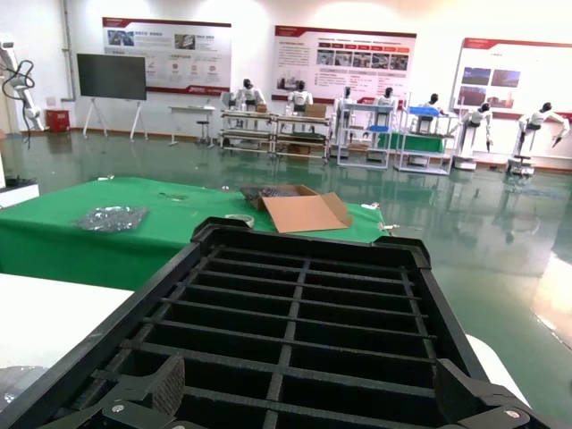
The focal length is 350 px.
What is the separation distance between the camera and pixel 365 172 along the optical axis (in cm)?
548.3

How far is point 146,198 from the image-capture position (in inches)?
44.31

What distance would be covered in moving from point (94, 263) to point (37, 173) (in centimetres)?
414.8

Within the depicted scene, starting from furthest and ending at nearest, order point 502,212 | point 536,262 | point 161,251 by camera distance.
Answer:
point 502,212
point 536,262
point 161,251

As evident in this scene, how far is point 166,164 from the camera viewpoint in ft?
16.608

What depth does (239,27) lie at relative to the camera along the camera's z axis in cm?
605.0

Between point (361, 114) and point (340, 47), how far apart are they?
1.219 metres

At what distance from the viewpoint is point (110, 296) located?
1.926 feet

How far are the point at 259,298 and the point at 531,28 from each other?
7.158 metres

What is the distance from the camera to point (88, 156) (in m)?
5.164

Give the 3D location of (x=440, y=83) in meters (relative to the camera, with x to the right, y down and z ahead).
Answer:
(2.613, -2.289, 5.967)

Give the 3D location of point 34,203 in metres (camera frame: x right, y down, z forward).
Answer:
(-0.732, -0.039, 1.001)

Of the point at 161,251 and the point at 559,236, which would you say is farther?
the point at 559,236

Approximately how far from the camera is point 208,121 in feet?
20.904

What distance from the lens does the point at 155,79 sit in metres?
6.389

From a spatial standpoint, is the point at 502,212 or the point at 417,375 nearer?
the point at 417,375

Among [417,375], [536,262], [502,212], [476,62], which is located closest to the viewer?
[417,375]

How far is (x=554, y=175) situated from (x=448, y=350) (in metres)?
7.378

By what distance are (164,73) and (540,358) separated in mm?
6658

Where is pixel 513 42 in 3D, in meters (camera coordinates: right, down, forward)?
(3.661, -2.833, 5.618)

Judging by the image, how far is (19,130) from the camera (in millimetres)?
5826

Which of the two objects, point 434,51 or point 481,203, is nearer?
point 481,203

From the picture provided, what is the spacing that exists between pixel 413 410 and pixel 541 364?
1.981 meters
